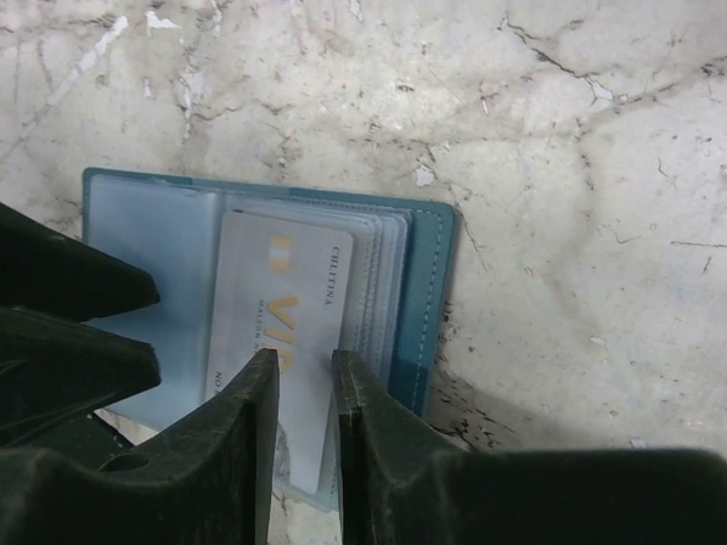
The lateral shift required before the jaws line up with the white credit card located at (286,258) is 0.3 in left.
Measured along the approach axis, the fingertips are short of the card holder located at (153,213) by 2.7 in.
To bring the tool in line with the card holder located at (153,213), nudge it left.
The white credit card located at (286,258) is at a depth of 6.6 in.
